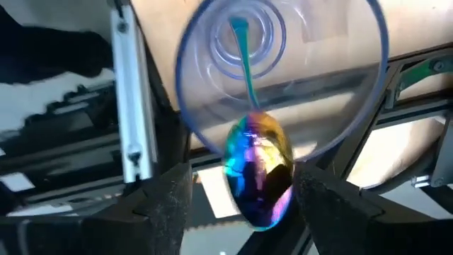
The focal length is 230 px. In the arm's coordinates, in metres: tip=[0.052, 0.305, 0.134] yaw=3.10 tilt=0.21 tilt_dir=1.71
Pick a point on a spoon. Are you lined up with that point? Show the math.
Spoon: pixel (258, 170)
Where the gripper would land: (247, 168)
Offset right in the image ≈ 0.004 m
Offset up in the image ≈ 0.005 m
Image right, in the arm's axes = (cos(yaw), sin(yaw)) = (cos(3.10), sin(3.10)) = (-0.999, 0.042)
Image up, in the arm's axes = (-sin(yaw), cos(yaw)) = (-0.042, -0.999)
Move = offset right * image right + offset up * image up = 0.004 * (-0.999, 0.042) + 0.005 * (-0.042, -0.999) = (-0.004, -0.005) m
New position = tip + move = (0.052, 0.305) + (-0.004, -0.005) = (0.048, 0.300) m
Length of the move = sqrt((-0.004)^2 + (-0.005)^2) = 0.006 m
Lined up (within 0.02 m)? 0.006 < 0.02, so yes
